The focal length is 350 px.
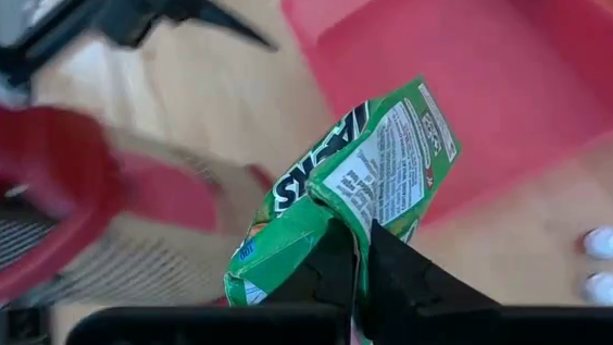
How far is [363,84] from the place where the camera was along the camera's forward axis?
34.7 cm

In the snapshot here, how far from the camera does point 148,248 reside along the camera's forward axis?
0.733 ft

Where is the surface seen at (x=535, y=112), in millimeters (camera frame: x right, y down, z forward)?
(182, -48, 271)

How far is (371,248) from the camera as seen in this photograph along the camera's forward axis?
0.084 meters

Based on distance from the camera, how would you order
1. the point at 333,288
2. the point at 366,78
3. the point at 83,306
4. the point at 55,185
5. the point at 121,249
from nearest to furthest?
1. the point at 333,288
2. the point at 55,185
3. the point at 121,249
4. the point at 366,78
5. the point at 83,306

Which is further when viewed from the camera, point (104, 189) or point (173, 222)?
point (173, 222)

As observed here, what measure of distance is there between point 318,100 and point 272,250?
0.287 meters

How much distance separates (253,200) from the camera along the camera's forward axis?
1.059 feet

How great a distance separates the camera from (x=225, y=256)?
280mm

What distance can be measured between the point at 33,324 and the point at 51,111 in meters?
0.401

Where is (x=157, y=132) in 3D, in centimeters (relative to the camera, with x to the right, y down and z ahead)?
(-19.3, -5.2, 45.7)

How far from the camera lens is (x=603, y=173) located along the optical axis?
9.52 inches

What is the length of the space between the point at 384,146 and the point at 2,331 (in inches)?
22.52

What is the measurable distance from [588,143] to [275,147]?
0.886ft

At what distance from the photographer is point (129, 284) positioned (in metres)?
0.245

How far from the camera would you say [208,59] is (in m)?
0.453

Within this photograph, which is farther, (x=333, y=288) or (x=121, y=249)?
(x=121, y=249)

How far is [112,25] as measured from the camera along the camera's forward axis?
8.39 inches

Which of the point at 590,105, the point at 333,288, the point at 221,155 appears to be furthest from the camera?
the point at 221,155

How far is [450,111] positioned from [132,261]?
272 millimetres

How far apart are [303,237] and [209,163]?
22.3 centimetres

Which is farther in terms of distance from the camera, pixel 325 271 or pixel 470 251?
pixel 470 251

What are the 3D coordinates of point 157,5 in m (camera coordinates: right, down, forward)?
(-0.091, -0.102, 0.215)
